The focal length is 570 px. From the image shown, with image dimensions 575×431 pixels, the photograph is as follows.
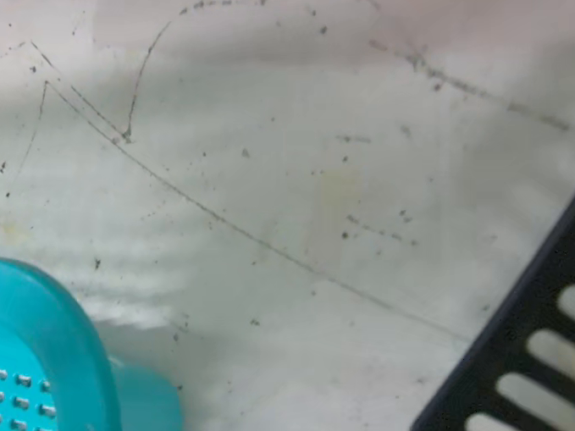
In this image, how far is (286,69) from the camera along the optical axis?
0.698ft

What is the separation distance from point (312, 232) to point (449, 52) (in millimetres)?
66

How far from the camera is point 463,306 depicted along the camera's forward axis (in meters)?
0.189

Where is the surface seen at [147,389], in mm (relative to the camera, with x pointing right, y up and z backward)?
(-45, -52, -177)

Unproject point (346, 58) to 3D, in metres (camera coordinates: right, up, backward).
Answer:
(0.017, 0.050, -0.207)

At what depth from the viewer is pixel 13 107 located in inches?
9.89

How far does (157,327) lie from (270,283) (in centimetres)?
4.8

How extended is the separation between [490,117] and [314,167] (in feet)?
0.170

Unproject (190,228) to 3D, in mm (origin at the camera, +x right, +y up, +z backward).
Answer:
(-38, -4, -217)

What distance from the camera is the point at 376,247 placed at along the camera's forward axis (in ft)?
0.647

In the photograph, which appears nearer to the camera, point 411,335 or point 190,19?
point 411,335

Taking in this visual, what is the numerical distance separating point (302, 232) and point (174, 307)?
0.180ft

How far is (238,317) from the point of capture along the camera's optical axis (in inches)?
8.15

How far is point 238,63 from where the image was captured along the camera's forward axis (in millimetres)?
219

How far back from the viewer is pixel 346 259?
20.0 centimetres

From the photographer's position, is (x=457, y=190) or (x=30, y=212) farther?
(x=30, y=212)

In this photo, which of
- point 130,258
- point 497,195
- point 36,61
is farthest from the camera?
point 36,61

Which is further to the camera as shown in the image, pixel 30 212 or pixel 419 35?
pixel 30 212

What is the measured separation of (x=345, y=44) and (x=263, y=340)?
0.099m

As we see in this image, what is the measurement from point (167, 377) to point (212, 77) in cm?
10.9

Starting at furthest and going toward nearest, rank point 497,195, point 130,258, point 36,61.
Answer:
1. point 36,61
2. point 130,258
3. point 497,195

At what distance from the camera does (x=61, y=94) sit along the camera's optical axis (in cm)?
24.3

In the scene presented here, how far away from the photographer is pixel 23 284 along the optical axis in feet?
0.360
